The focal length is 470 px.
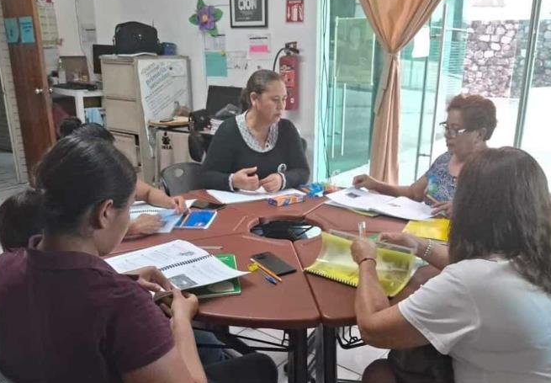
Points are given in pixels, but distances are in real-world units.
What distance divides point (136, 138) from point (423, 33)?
8.74 ft

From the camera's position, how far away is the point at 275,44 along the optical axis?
12.3ft

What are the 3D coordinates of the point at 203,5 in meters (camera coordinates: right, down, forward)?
(-0.62, -1.60, 4.09)

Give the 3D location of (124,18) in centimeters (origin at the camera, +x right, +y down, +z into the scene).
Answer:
(-153, -176, 484)

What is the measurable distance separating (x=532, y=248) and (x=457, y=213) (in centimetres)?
17

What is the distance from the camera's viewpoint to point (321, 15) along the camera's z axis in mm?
3512

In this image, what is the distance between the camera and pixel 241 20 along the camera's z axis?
3.87 m

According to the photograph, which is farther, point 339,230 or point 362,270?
point 339,230

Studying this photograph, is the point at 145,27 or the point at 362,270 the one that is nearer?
the point at 362,270

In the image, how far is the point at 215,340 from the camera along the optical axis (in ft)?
5.33

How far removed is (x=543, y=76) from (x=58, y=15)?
4783 millimetres

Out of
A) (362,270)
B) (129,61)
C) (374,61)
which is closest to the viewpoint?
(362,270)

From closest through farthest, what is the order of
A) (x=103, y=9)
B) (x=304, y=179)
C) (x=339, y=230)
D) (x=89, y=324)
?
(x=89, y=324) < (x=339, y=230) < (x=304, y=179) < (x=103, y=9)

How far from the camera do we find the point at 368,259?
1.30 meters

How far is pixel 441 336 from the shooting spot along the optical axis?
1.00 metres

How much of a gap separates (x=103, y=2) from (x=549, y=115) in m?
4.30

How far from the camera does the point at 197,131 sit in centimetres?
382

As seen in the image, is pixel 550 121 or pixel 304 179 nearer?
pixel 304 179

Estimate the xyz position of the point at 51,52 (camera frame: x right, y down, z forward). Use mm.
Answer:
(-2456, -1523, 5246)

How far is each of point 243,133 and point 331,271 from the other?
3.93 ft

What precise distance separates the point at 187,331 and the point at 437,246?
0.81 metres

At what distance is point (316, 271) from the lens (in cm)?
140

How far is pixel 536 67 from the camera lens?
291 cm
